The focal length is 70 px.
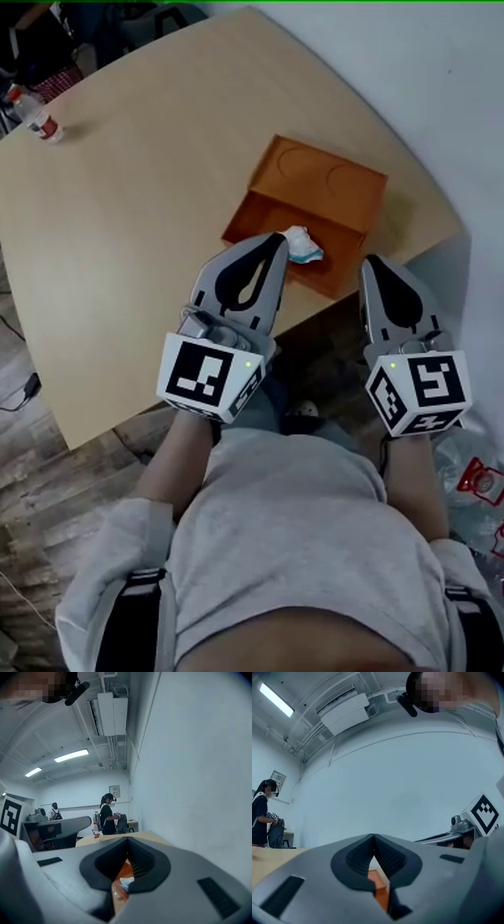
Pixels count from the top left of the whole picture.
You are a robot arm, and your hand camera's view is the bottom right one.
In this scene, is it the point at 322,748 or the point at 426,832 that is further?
the point at 322,748

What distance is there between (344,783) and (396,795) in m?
0.661

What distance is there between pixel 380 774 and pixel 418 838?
665mm

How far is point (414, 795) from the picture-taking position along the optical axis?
0.571 m

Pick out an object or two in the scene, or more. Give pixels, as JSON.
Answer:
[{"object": "orange box", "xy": [382, 888]}]

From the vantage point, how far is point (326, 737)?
151.6 centimetres

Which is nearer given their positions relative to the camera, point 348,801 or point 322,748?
point 348,801

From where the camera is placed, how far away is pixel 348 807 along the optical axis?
740 millimetres

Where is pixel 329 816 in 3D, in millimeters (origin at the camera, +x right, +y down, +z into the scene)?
(-592, 228, 797)

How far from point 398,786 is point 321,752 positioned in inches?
98.40

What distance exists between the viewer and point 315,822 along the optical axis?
864mm

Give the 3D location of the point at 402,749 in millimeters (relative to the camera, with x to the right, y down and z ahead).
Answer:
(296, -575, 766)

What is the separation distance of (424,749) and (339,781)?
3.653 feet

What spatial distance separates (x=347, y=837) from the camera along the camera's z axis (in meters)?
0.637

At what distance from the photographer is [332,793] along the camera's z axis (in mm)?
906

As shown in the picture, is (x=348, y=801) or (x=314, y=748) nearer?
(x=348, y=801)

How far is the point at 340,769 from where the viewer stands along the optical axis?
1.020 m

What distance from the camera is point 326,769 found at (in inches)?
47.42
